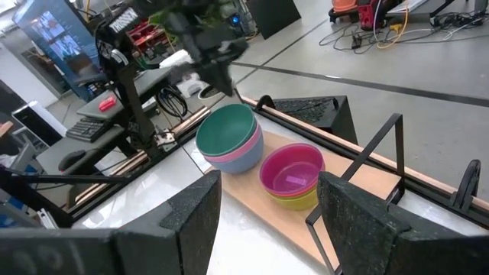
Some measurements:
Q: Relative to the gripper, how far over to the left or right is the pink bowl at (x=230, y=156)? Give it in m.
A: Left: 0.047 m.
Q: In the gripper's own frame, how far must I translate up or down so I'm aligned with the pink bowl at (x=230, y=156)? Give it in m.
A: Down: 0.163 m.
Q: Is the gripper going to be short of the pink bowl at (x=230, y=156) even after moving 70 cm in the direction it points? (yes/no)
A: No.
